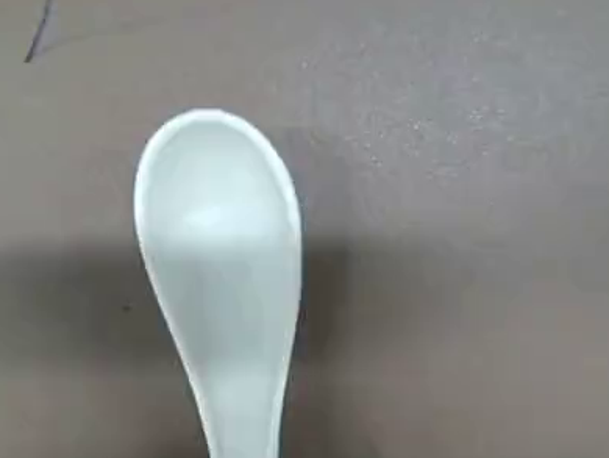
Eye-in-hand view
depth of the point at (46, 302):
148 millimetres.
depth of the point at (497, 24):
143 millimetres.
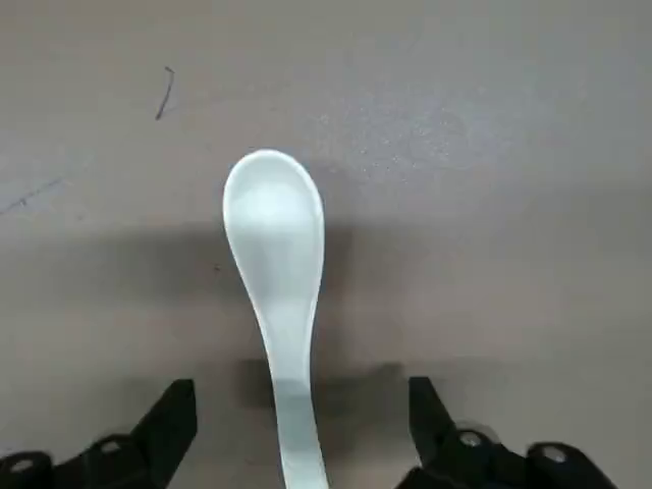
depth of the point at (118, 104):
152 millimetres.
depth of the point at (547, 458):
89 millimetres.
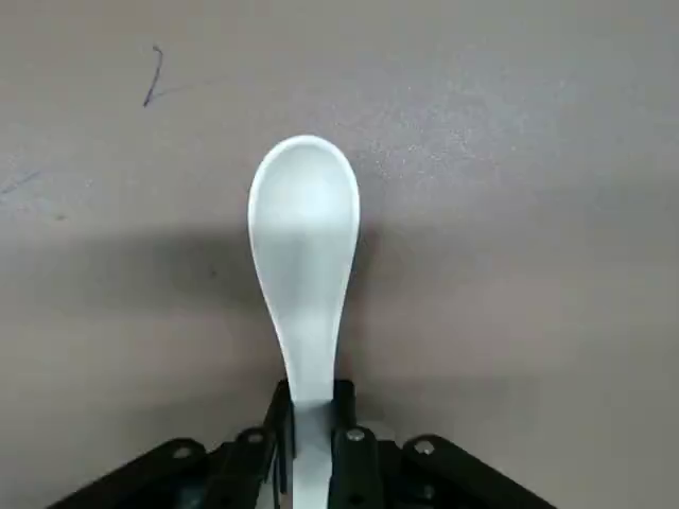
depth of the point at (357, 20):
136 millimetres.
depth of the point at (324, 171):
136 millimetres.
